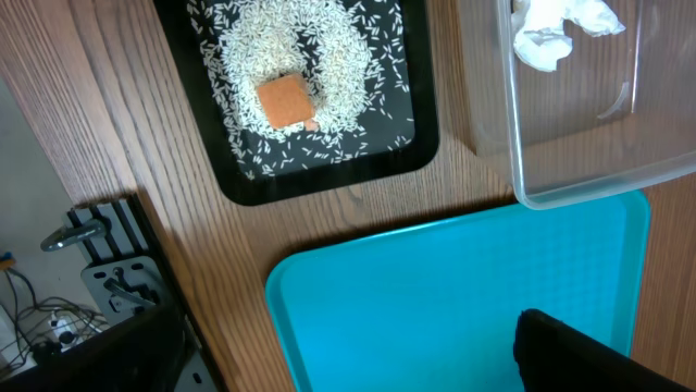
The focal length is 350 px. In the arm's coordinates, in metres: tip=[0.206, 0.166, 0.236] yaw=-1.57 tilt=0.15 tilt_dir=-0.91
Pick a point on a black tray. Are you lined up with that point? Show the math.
Black tray: at (266, 190)
Where the gripper would land: (317, 139)
Gap right in the image ≈ -0.047 m
Gap up in the image ≈ -0.045 m
Image right, in the arm's axes = (cos(yaw), sin(yaw)) = (cos(-1.57), sin(-1.57)) = (0.001, -1.000)
Image up, in the arm's axes = (-sin(yaw), cos(yaw)) = (1.000, 0.001)
Move = gap right * image right + gap up * image up = -0.047 * (0.001, -1.000) + (-0.045) * (1.000, 0.001) = (-0.045, 0.047) m
Target = tip + move = (0.206, 0.166) + (-0.045, 0.047) = (0.161, 0.213) m
Distance to move = sqrt((-0.045)^2 + 0.047^2) = 0.065 m
Lined up (within 0.02 m)? 0.065 >= 0.02, so no
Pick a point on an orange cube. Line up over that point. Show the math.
Orange cube: at (284, 97)
Where the gripper would land: (317, 139)
Gap right in the image ≈ -0.026 m
Gap up in the image ≈ 0.039 m
Image right, in the arm's axes = (cos(yaw), sin(yaw)) = (cos(-1.57), sin(-1.57)) = (0.001, -1.000)
Image up, in the arm's axes = (-sin(yaw), cos(yaw)) = (1.000, 0.001)
Move = gap right * image right + gap up * image up = -0.026 * (0.001, -1.000) + 0.039 * (1.000, 0.001) = (0.039, 0.026) m
Target = tip + move = (0.206, 0.166) + (0.039, 0.026) = (0.245, 0.192) m
Distance to move = sqrt(0.039^2 + 0.026^2) = 0.047 m
Already lined up (within 0.02 m)? 0.047 >= 0.02, so no
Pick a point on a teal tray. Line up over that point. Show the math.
Teal tray: at (397, 304)
Where the gripper would land: (317, 139)
Gap right in the image ≈ 0.085 m
Gap up in the image ≈ -0.188 m
Image right, in the arm's axes = (cos(yaw), sin(yaw)) = (cos(-1.57), sin(-1.57)) = (0.001, -1.000)
Image up, in the arm's axes = (-sin(yaw), cos(yaw)) = (1.000, 0.001)
Move = gap right * image right + gap up * image up = 0.085 * (0.001, -1.000) + (-0.188) * (1.000, 0.001) = (-0.188, -0.085) m
Target = tip + move = (0.206, 0.166) + (-0.188, -0.085) = (0.018, 0.081) m
Distance to move = sqrt((-0.188)^2 + (-0.085)^2) = 0.206 m
Already lined up (within 0.02 m)? 0.206 >= 0.02, so no
